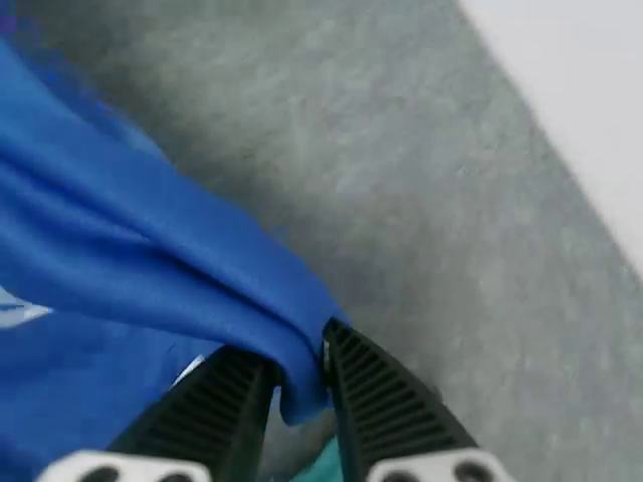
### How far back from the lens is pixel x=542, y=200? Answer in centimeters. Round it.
39 centimeters

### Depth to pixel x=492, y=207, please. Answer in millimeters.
361 millimeters

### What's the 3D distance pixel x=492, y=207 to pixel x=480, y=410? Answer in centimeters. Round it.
16 centimeters

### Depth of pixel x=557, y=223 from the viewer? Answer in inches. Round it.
16 inches

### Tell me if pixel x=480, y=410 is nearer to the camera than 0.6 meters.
yep

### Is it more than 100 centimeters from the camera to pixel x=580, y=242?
nope

